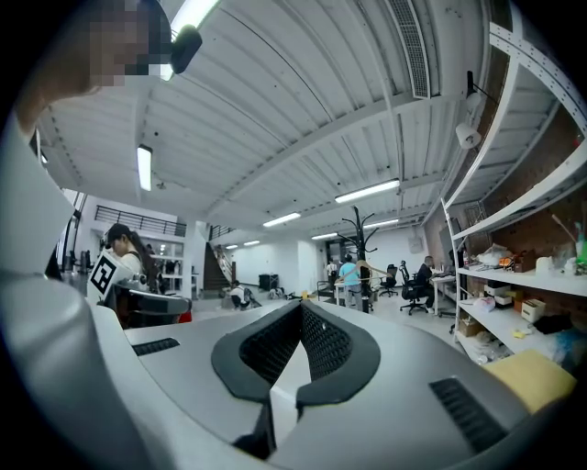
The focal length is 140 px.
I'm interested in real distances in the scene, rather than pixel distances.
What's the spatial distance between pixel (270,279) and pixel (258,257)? Approximately 1118 mm.
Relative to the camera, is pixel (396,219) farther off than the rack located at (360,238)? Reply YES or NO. YES
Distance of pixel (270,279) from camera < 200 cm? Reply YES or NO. NO
